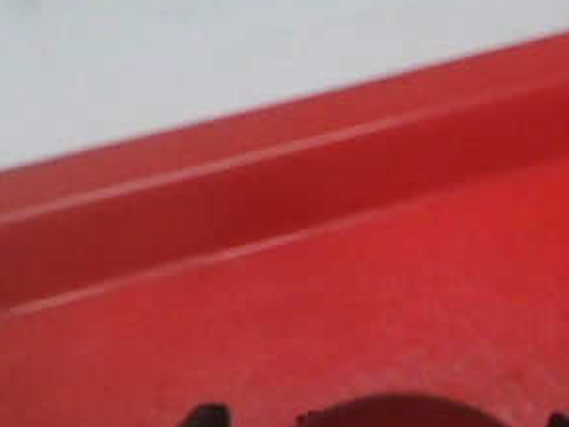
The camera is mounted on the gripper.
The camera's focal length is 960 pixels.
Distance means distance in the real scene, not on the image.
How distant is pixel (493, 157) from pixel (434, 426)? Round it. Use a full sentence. Measured point to point, pixel (434, 426) and pixel (493, 157) are 6 inches apart.
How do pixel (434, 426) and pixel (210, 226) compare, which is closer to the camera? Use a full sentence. Depth-wise, of pixel (434, 426) and pixel (210, 226), the nearer is pixel (434, 426).
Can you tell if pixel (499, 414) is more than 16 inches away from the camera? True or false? false
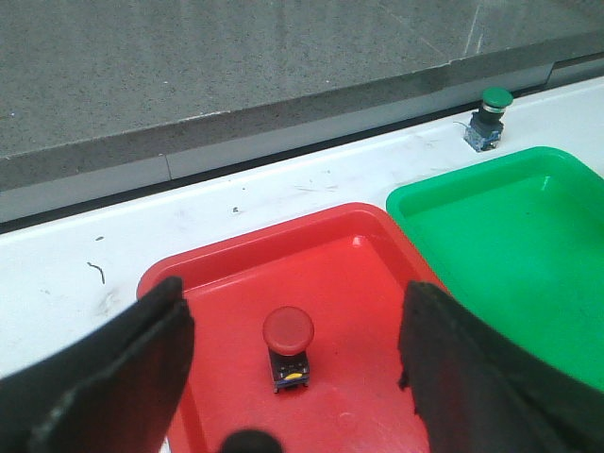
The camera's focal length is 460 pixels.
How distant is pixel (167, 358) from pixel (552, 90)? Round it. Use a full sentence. Measured point to point, pixel (552, 90) and pixel (167, 358) are 31 inches apart.
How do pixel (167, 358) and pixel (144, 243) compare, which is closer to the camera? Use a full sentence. Depth-wise, of pixel (167, 358) and pixel (144, 243), the nearer is pixel (167, 358).
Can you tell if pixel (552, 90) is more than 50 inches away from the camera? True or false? false
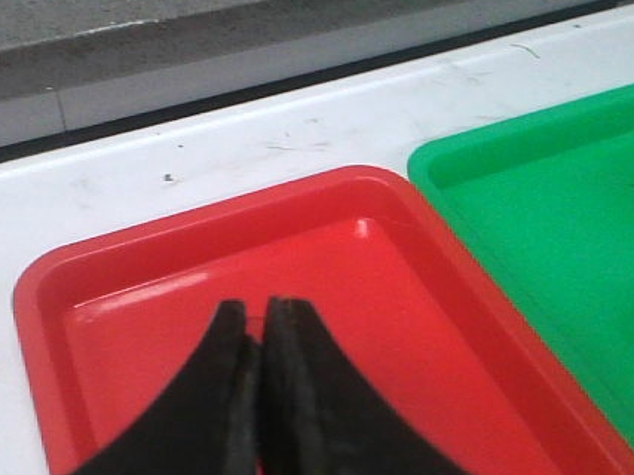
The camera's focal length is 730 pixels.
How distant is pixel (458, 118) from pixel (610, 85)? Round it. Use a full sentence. Measured point to point, pixel (610, 85) and pixel (458, 118) are 6 inches apart.
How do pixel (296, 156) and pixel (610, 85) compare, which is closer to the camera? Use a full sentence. Depth-wise, of pixel (296, 156) and pixel (610, 85), the nearer is pixel (296, 156).
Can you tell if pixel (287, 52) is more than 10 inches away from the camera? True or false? true
